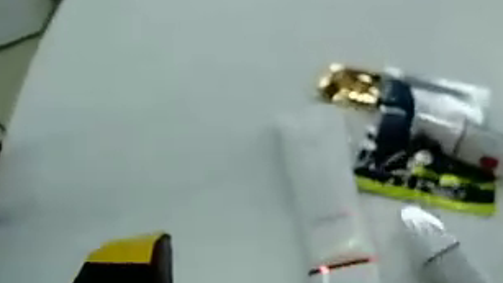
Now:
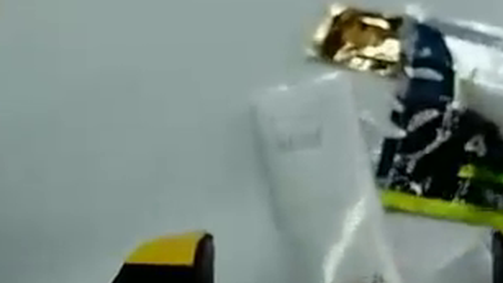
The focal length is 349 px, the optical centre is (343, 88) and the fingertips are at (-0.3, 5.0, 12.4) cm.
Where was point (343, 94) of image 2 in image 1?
[335, 120]
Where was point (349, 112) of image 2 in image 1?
[339, 130]
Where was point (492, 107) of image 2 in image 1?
[434, 131]
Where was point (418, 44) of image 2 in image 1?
[391, 93]
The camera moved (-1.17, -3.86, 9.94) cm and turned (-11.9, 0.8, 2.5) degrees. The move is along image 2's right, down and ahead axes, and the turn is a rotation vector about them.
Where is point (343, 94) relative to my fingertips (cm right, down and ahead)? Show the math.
In image 1: (335, 120)
Lens distortion: small
Corrected for the turn = (335, 120) rotated by (11.9, -0.8, -2.5) degrees = (330, 48)
Shift in y = 48 − 94 = -46 px
Pixels from centre = 48 − 88 = -40 px
Depth = (focal length × move down − pixels from centre × move ahead) / shift = (349 × (-3.86) − (-40) × 9.94) / (-46) = (-1347.14 − (-397.6)) / (-46) = -949.54 / (-46) = 20.6 cm
Right of the camera = (x − centre x) × depth / focal length = (343 − 343) × 20.6 / 349 = 0.0 cm
Down from the camera = (y − centre y) × depth / focal length = (94 − 88) × 20.6 / 349 = 0.4 cm
Offset = (right, down, depth) − fingertips = (0.0, 0.4, 20.6) − (-0.3, 5.0, 12.4) = (0.3, -4.6, 8.2) cm
Between the fingers? no
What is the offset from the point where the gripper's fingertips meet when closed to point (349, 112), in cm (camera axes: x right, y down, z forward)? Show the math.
In image 1: (339, 130)
Lens distortion: small
Corrected for the turn = (339, 130) rotated by (11.9, -0.8, -2.5) degrees = (334, 57)
Shift in y = 57 − 112 = -55 px
Pixels from centre = 57 − 88 = -31 px
Depth = (focal length × move down − pixels from centre × move ahead) / shift = (349 × (-3.86) − (-31) × 9.94) / (-55) = (-1347.14 − (-308.14)) / (-55) = -1039 / (-55) = 18.9 cm
Right of the camera = (x − centre x) × depth / focal length = (349 − 343) × 18.9 / 349 = 0.3 cm
Down from the camera = (y − centre y) × depth / focal length = (112 − 88) × 18.9 / 349 = 1.3 cm
Offset = (right, down, depth) − fingertips = (0.3, 1.3, 18.9) − (-0.3, 5.0, 12.4) = (0.6, -3.7, 6.5) cm
Between the fingers? no
